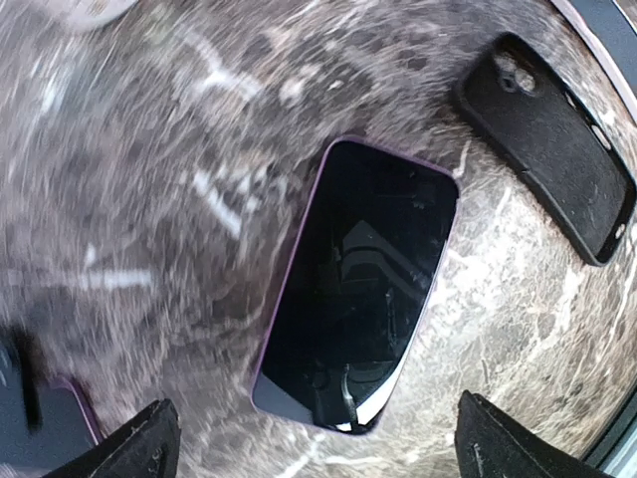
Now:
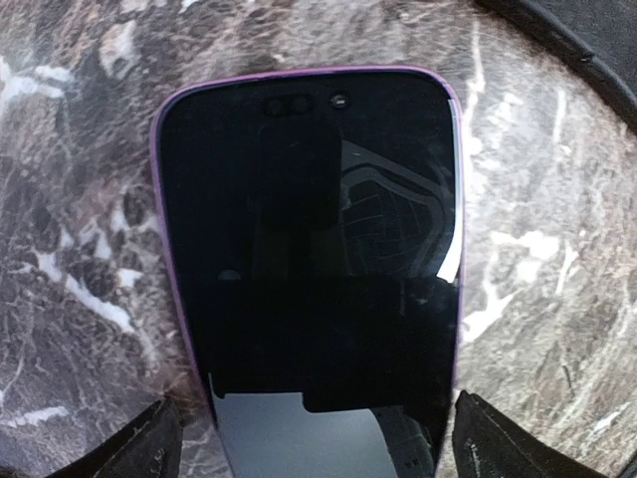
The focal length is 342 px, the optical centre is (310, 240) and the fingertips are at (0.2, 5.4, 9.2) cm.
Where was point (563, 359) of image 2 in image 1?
[483, 355]
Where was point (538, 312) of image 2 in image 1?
[468, 310]
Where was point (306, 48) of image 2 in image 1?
[381, 130]
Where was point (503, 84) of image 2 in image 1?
[474, 175]
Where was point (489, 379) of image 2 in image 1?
[429, 343]
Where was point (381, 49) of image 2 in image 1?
[416, 142]
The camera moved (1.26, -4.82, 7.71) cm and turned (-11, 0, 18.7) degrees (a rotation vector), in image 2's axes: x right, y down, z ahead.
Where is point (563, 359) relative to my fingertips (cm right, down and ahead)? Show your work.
In image 1: (483, 355)
Lens distortion: too large to triangulate
Estimated depth ≈ 9.9 cm
Right of the camera ≈ 9.6 cm
Down from the camera ≈ 4.5 cm
From the fingertips = (right, down, depth) − fingertips = (9.6, 4.5, 9.9) − (0.2, 5.4, 9.2) = (9.4, -0.9, 0.7) cm
Between the fingers? no
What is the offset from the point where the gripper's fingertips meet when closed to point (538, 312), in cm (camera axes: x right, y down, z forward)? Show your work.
In image 1: (468, 310)
Lens distortion: too large to triangulate
Estimated depth ≈ 9.4 cm
Right of the camera ≈ 7.6 cm
Down from the camera ≈ 2.4 cm
From the fingertips = (right, down, depth) − fingertips = (7.6, 2.4, 9.4) − (0.2, 5.4, 9.2) = (7.4, -3.0, 0.2) cm
Between the fingers? no
